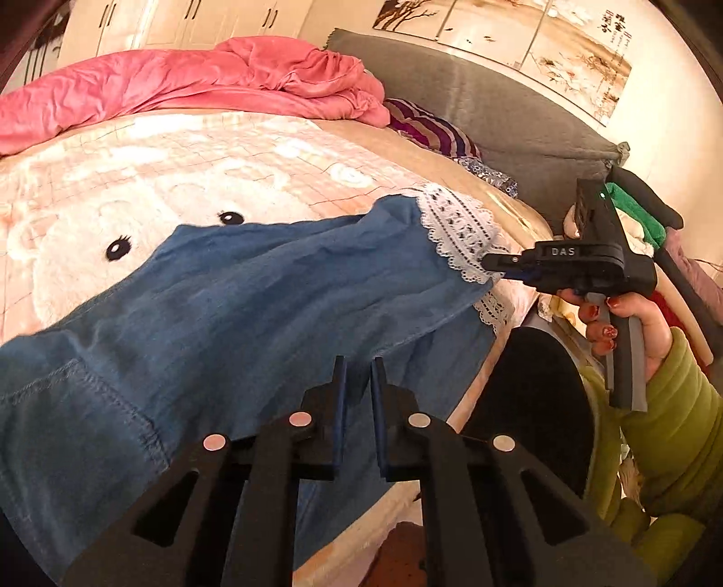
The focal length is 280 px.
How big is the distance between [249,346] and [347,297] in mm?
79

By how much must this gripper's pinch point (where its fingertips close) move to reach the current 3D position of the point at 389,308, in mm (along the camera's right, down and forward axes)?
(22, -27, 73)

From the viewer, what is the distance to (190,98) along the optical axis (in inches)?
19.43

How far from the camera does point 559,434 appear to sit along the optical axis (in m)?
0.187

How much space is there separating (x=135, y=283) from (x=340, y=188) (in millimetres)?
301

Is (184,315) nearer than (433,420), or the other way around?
(433,420)

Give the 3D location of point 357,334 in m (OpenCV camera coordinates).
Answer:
(-0.001, 0.023, 0.178)

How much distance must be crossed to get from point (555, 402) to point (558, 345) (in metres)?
0.096

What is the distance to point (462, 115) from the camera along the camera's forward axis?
1.167m

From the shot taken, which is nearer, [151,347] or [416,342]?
[151,347]

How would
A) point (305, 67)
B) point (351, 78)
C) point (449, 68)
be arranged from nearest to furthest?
point (305, 67), point (351, 78), point (449, 68)

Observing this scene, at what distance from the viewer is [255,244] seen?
0.195 m

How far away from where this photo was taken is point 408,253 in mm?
255

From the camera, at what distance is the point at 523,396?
0.742 feet

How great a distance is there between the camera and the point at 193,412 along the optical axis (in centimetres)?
10.5

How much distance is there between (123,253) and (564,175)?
1.523 meters

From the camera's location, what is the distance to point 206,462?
0.179 feet

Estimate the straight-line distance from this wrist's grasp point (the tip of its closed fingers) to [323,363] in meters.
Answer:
0.032

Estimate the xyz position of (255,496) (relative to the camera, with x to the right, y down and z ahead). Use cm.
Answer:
(-2.2, 4.2, 4.5)

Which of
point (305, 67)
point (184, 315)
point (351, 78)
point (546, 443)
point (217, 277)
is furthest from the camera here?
point (351, 78)

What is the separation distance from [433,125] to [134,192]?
1239mm

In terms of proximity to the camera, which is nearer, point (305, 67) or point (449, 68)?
point (305, 67)

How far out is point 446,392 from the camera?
192mm

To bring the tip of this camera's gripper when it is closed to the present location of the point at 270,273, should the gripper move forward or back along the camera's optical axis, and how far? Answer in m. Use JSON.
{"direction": "forward", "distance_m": 0.037}

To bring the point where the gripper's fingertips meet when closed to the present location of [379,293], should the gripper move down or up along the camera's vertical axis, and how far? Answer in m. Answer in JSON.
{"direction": "up", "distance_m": 0.038}

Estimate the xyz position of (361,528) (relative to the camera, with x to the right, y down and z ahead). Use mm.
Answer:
(1, 129, 116)

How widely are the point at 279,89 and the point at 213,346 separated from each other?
85.9cm
